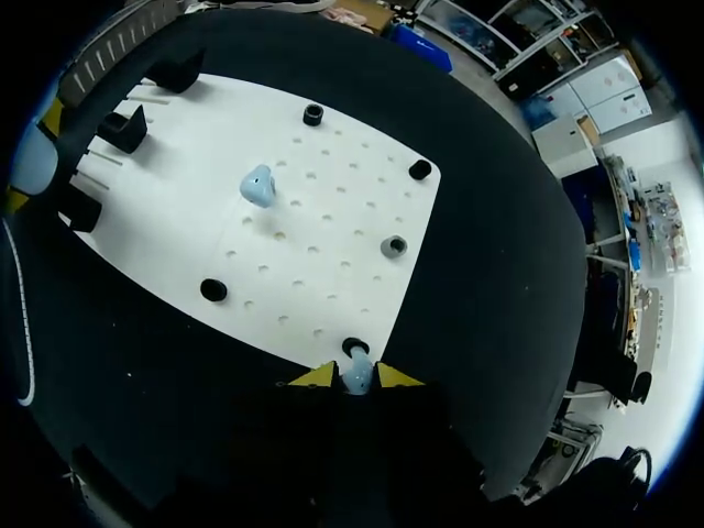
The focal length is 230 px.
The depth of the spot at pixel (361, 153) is 0.14 meters.
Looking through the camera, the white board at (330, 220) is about 0.13 meters away.
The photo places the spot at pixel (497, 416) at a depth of 0.17 meters.
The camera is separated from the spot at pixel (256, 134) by 0.12 meters.
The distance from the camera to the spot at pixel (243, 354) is 0.11 meters.
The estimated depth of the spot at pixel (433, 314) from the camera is 0.15 meters.
